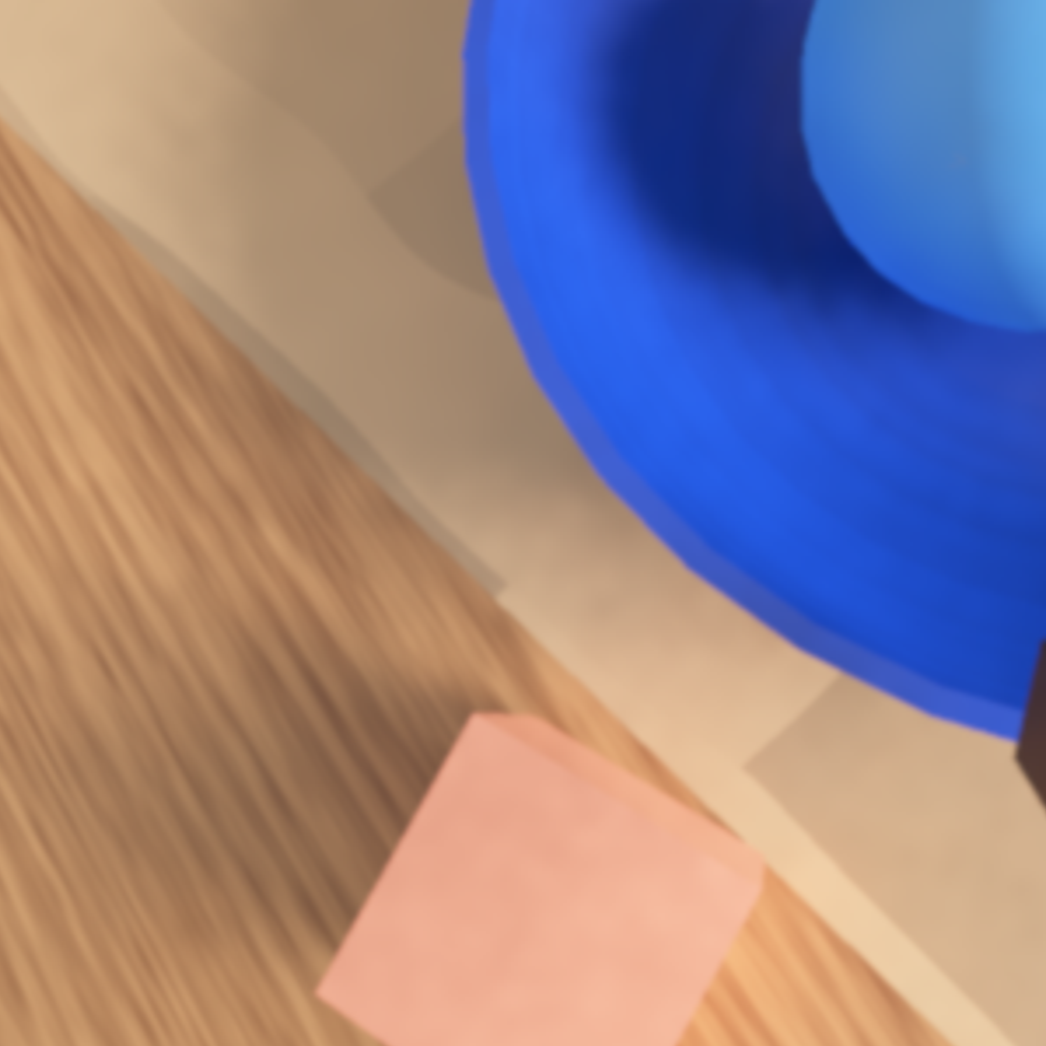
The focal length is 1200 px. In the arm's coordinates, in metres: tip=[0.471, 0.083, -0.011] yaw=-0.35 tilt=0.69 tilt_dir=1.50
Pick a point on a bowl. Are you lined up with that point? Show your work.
Bowl: pixel (862, 397)
Going straight down, the gripper lands at: (540, 715)
Gap right in the picture ≈ 0.045 m
Gap up in the picture ≈ 0.040 m
Picture right, in the arm's axes = (cos(yaw), sin(yaw)) = (cos(-0.35), sin(-0.35)) = (0.939, -0.343)
Picture up, in the arm's axes = (-sin(yaw), cos(yaw)) = (0.343, 0.939)
Move = gap right * picture right + gap up * picture up = 0.045 * (0.939, -0.343) + 0.040 * (0.343, 0.939) = (0.056, 0.022) m
Target = tip + move = (0.471, 0.083) + (0.056, 0.022) = (0.527, 0.105) m
Distance to move = sqrt(0.056^2 + 0.022^2) = 0.060 m
Lined up (within 0.02 m)? 0.060 >= 0.02, so no
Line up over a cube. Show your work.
Cube: pixel (543, 939)
Going straight down, the gripper lands at: (540, 715)
Gap right in the picture ≈ 0.007 m
Gap up in the picture ≈ -0.024 m
Picture right, in the arm's axes = (cos(yaw), sin(yaw)) = (cos(-0.35), sin(-0.35)) = (0.939, -0.343)
Picture up, in the arm's axes = (-sin(yaw), cos(yaw)) = (0.343, 0.939)
Move = gap right * picture right + gap up * picture up = 0.007 * (0.939, -0.343) + (-0.024) * (0.343, 0.939) = (-0.002, -0.025) m
Target = tip + move = (0.471, 0.083) + (-0.002, -0.025) = (0.469, 0.058) m
Distance to move = sqrt((-0.002)^2 + (-0.025)^2) = 0.025 m
Lined up before moving (within 0.02 m)? 0.025 >= 0.02, so no
